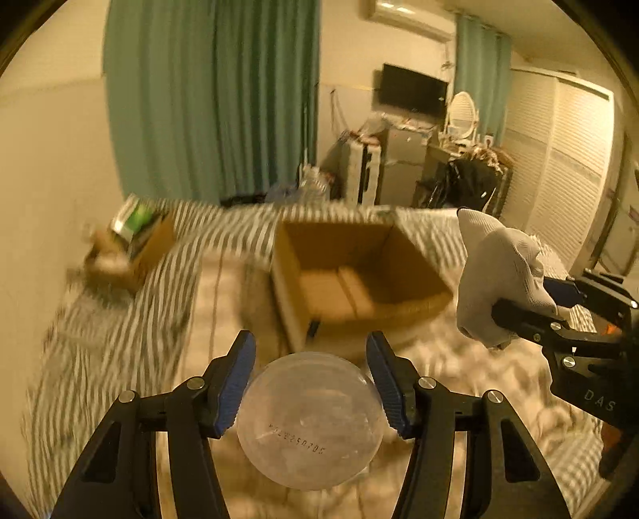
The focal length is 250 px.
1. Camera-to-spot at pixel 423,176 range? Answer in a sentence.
The camera's distance to the spot at pixel 423,176 comes out to 2.01 metres.
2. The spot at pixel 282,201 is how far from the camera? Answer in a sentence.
In this image, the depth of the spot at pixel 282,201 is roughly 1.94 metres.
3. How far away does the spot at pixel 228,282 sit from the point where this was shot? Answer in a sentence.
The picture puts the spot at pixel 228,282 at a depth of 0.35 metres.
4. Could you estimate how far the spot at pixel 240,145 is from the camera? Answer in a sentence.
The spot at pixel 240,145 sits 2.03 metres from the camera.
